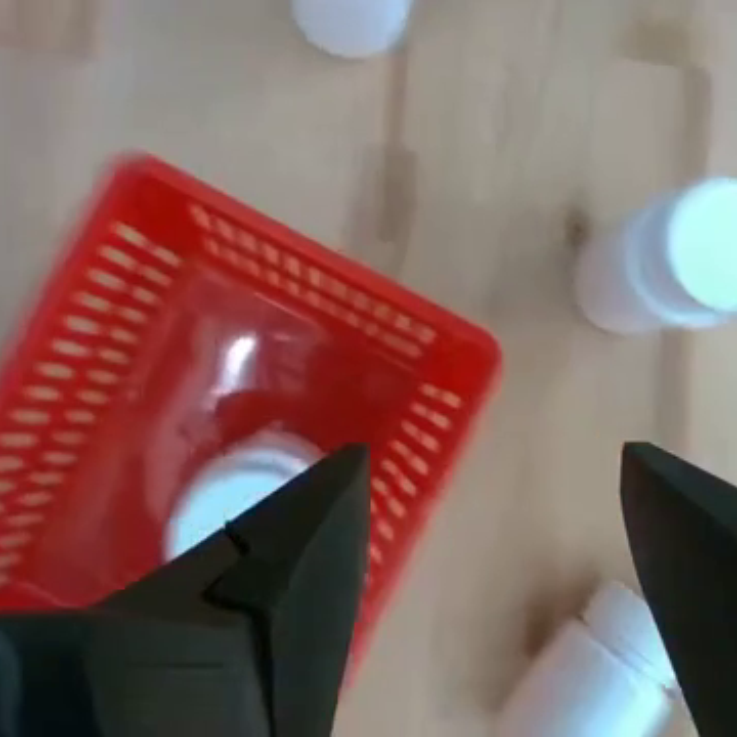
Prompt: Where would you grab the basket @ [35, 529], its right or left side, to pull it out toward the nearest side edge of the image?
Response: left

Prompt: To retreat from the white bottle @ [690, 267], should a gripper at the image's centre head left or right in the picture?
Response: left

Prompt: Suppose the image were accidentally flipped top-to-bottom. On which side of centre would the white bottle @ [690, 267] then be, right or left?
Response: right

